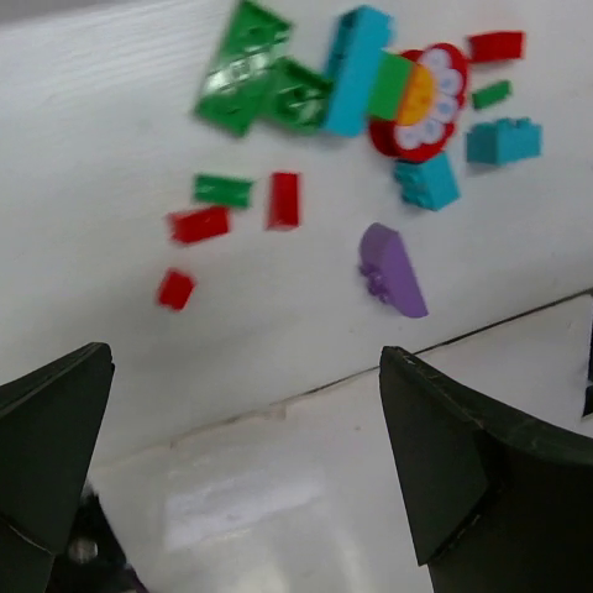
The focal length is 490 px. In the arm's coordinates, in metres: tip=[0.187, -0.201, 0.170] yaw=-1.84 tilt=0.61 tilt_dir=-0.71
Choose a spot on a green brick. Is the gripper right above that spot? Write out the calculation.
Green brick: at (394, 74)
Spot straight below the gripper: (177, 245)
Gap right in the picture ≈ 0.117 m
Gap up in the picture ≈ 0.096 m
Picture right, in the arm's axes = (cos(yaw), sin(yaw)) = (cos(-1.84), sin(-1.84)) = (-0.266, -0.964)
Picture up, in the arm's axes = (-sin(yaw), cos(yaw)) = (0.964, -0.266)
Move = gap right × picture right + gap up × picture up = 0.117 × (-0.266, -0.964) + 0.096 × (0.964, -0.266) = (0.061, -0.138) m
New position = tip + move = (0.187, -0.201) + (0.061, -0.138) = (0.248, -0.339) m
Length of the move = √(0.061² + (-0.138)²) = 0.151 m
Lined up (within 0.02 m)? 0.151 ≥ 0.02, so no
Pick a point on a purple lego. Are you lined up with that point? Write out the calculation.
Purple lego: at (386, 266)
Spot straight below the gripper: (177, 245)
Gap right in the picture ≈ 0.124 m
Gap up in the picture ≈ -0.013 m
Picture right, in the arm's axes = (cos(yaw), sin(yaw)) = (cos(-1.84), sin(-1.84)) = (-0.266, -0.964)
Picture up, in the arm's axes = (-sin(yaw), cos(yaw)) = (0.964, -0.266)
Move = gap right × picture right + gap up × picture up = 0.124 × (-0.266, -0.964) + (-0.013) × (0.964, -0.266) = (-0.046, -0.116) m
New position = tip + move = (0.187, -0.201) + (-0.046, -0.116) = (0.141, -0.317) m
Length of the move = √((-0.046)² + (-0.116)²) = 0.125 m
Lined up (within 0.02 m)? 0.125 ≥ 0.02, so no
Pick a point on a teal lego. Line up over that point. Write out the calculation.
Teal lego: at (363, 31)
Spot straight below the gripper: (177, 245)
Gap right in the picture ≈ 0.097 m
Gap up in the picture ≈ 0.115 m
Picture right, in the arm's axes = (cos(yaw), sin(yaw)) = (cos(-1.84), sin(-1.84)) = (-0.266, -0.964)
Picture up, in the arm's axes = (-sin(yaw), cos(yaw)) = (0.964, -0.266)
Move = gap right × picture right + gap up × picture up = 0.097 × (-0.266, -0.964) + 0.115 × (0.964, -0.266) = (0.085, -0.124) m
New position = tip + move = (0.187, -0.201) + (0.085, -0.124) = (0.272, -0.325) m
Length of the move = √(0.085² + (-0.124)²) = 0.150 m
Already lined up (within 0.02 m)? 0.150 ≥ 0.02, so no
